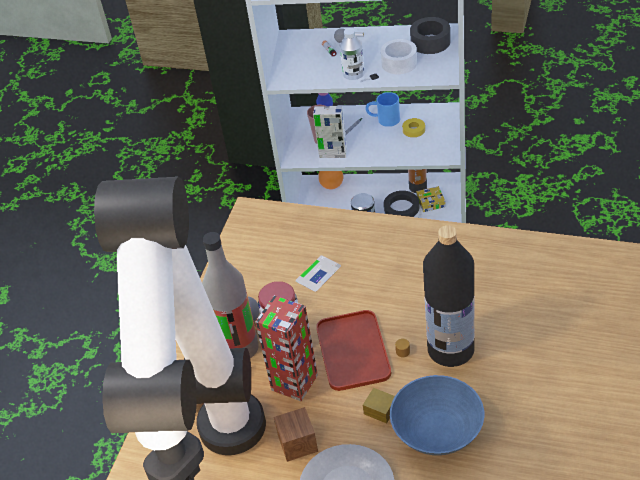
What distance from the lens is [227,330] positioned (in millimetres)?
1952

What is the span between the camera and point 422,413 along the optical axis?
74.35 inches

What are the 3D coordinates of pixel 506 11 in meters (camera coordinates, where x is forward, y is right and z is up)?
(4.012, 0.705, 0.863)

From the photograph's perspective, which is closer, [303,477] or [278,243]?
[303,477]

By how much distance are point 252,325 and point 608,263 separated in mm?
713

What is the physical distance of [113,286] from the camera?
3.360m

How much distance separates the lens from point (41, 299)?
3.354 meters

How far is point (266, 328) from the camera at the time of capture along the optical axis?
1822 millimetres

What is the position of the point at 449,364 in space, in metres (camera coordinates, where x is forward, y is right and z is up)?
(1.955, 0.238, -0.229)

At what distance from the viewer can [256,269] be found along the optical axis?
2.186 m

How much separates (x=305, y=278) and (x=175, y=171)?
166.7 cm

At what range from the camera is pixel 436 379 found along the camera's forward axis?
1887 mm

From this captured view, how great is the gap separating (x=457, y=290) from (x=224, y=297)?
41.2 cm

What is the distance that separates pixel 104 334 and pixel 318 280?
1277mm

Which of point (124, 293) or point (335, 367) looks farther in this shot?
point (335, 367)

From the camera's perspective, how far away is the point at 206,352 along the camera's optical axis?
165.5 centimetres

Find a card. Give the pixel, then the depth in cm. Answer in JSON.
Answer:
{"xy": [318, 273], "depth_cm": 215.8}

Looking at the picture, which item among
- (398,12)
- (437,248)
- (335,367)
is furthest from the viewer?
(398,12)
